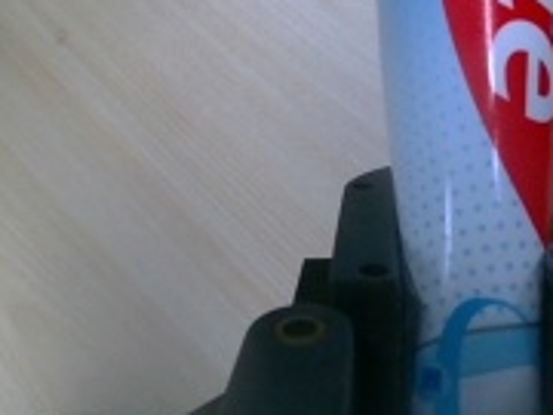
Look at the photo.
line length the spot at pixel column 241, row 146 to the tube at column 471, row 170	17 cm.
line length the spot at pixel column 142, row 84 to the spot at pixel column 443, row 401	20 cm.
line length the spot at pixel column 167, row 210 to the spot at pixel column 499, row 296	18 cm.
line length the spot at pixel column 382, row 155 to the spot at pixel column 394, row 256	14 cm.
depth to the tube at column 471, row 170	8 cm.
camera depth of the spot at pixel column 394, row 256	8 cm.
